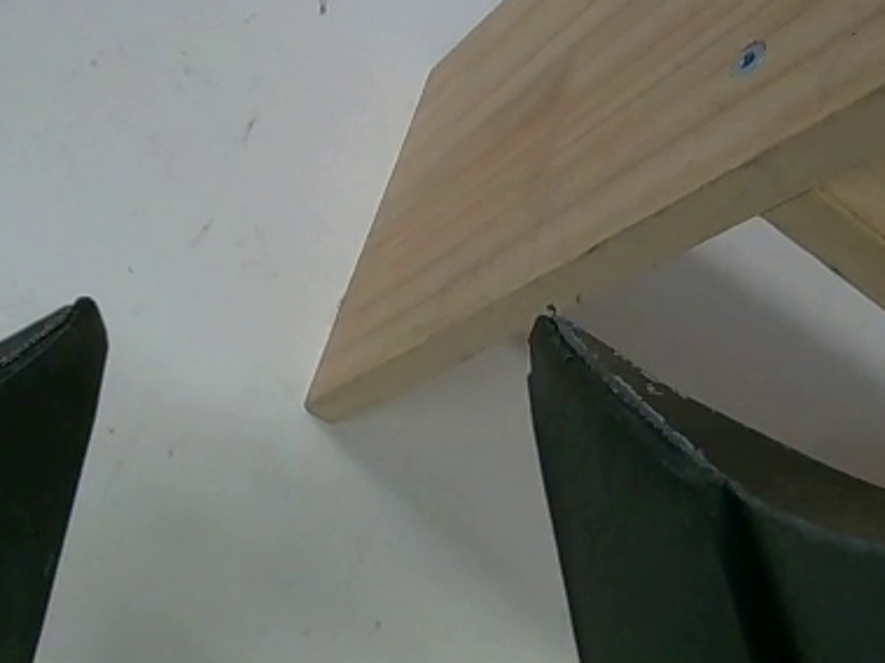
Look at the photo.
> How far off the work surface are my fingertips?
0.186 m
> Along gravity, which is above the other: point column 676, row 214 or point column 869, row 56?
point column 869, row 56
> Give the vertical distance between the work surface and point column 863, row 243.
0.210 m
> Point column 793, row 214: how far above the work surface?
0.205 m
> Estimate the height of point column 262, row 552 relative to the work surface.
0.000 m
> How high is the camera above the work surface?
0.312 m
